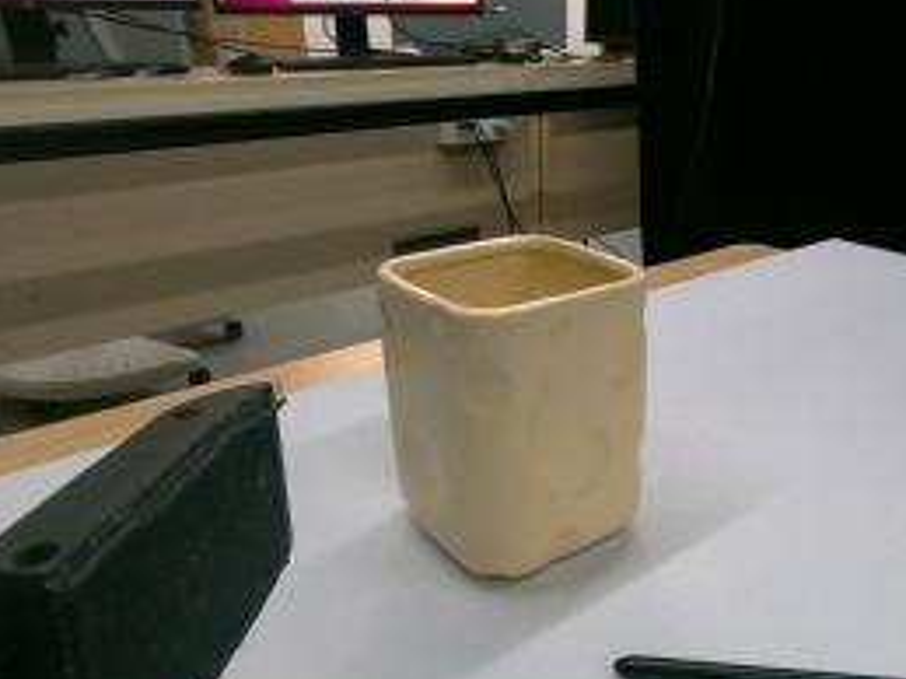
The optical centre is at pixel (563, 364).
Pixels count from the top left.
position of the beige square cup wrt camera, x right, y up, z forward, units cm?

(-1.5, 1.6, 23.7)

